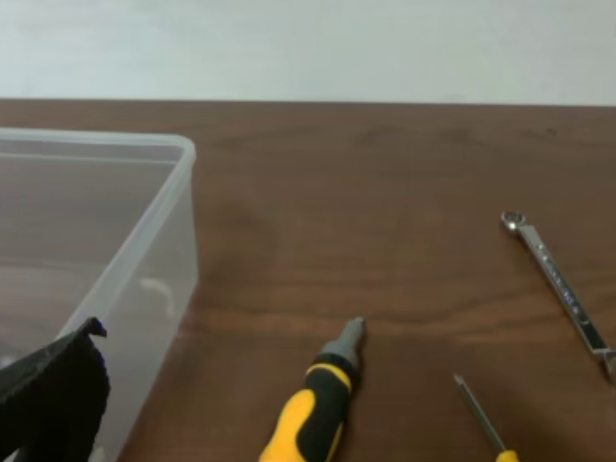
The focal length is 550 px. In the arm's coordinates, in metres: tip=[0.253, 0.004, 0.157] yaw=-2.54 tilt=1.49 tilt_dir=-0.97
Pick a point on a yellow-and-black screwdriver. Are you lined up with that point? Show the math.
Yellow-and-black screwdriver: at (302, 447)
Spot straight below the gripper: below the image
Error right in the image ≈ -0.028 m
Error up in the image ≈ 0.080 m
Image right, in the arm's axes = (cos(yaw), sin(yaw)) = (cos(-2.54), sin(-2.54)) = (-0.824, -0.566)
Image up, in the arm's axes = (-sin(yaw), cos(yaw)) = (0.566, -0.824)
Move = error right * image right + error up * image up = -0.028 * (-0.824, -0.566) + 0.080 * (0.566, -0.824) = (0.068, -0.050) m
New position = tip + move = (0.253, 0.004) + (0.068, -0.050) = (0.321, -0.046) m
Length of the move = sqrt(0.068^2 + (-0.050)^2) = 0.084 m
Lined up (within 0.02 m)? 0.084 >= 0.02, so no
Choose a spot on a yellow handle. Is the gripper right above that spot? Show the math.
Yellow handle: at (505, 459)
Spot straight below the gripper: below the image
Error right in the image ≈ 0.061 m
Error up in the image ≈ 0.088 m
Image right, in the arm's axes = (cos(yaw), sin(yaw)) = (cos(-2.54), sin(-2.54)) = (-0.824, -0.566)
Image up, in the arm's axes = (-sin(yaw), cos(yaw)) = (0.566, -0.824)
Move = error right * image right + error up * image up = 0.061 * (-0.824, -0.566) + 0.088 * (0.566, -0.824) = (0.000, -0.107) m
New position = tip + move = (0.253, 0.004) + (0.000, -0.107) = (0.253, -0.103) m
Length of the move = sqrt(0.000^2 + (-0.107)^2) = 0.107 m
Lined up (within 0.02 m)? 0.107 >= 0.02, so no
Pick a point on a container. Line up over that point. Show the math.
Container: at (12, 231)
Spot straight below the gripper: below the image
Error right in the image ≈ -0.234 m
Error up in the image ≈ 0.228 m
Image right, in the arm's axes = (cos(yaw), sin(yaw)) = (cos(-2.54), sin(-2.54)) = (-0.824, -0.566)
Image up, in the arm's axes = (-sin(yaw), cos(yaw)) = (0.566, -0.824)
Move = error right * image right + error up * image up = -0.234 * (-0.824, -0.566) + 0.228 * (0.566, -0.824) = (0.322, -0.055) m
New position = tip + move = (0.253, 0.004) + (0.322, -0.055) = (0.575, -0.051) m
Length of the move = sqrt(0.322^2 + (-0.055)^2) = 0.327 m
Lined up before moving (within 0.02 m)? 0.327 >= 0.02, so no
